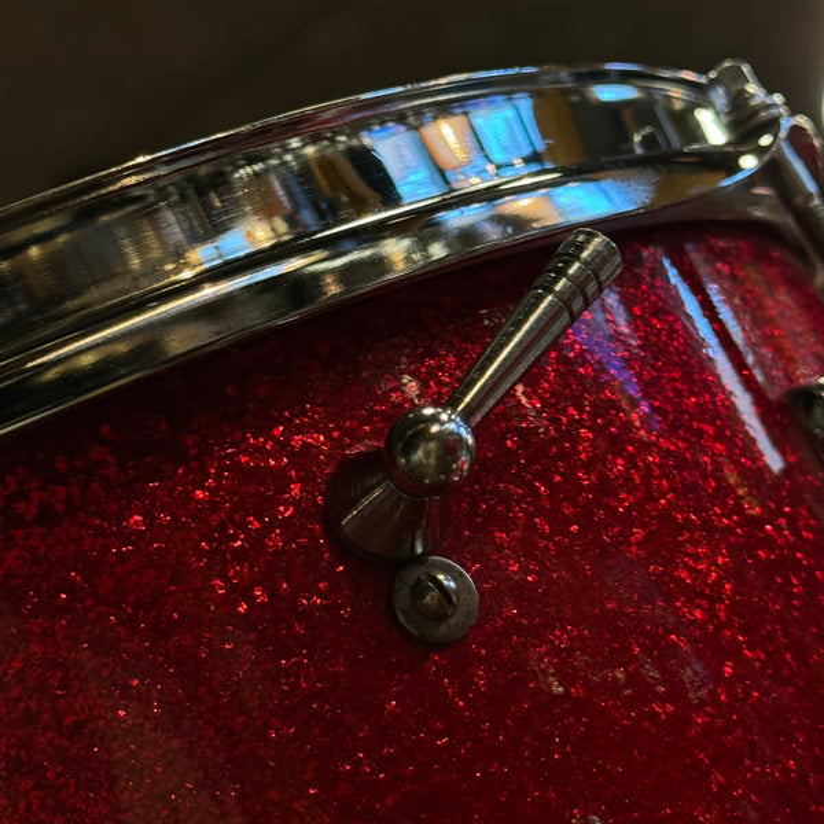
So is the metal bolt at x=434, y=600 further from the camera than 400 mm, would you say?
Nope.
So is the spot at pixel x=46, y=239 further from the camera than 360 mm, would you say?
Nope.
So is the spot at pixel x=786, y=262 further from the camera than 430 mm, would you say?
Nope.
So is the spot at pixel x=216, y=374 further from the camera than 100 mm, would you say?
Yep.
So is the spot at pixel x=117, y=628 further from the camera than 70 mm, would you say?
Yep.
